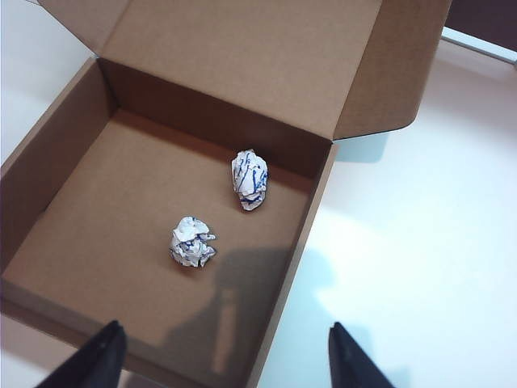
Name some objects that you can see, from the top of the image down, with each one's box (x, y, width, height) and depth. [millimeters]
- brown cardboard box: [1, 0, 448, 387]; 309 mm
- crumpled white paper ball: [232, 150, 36, 61]; 288 mm
- crumpled white paper ball: [169, 216, 47, 52]; 265 mm

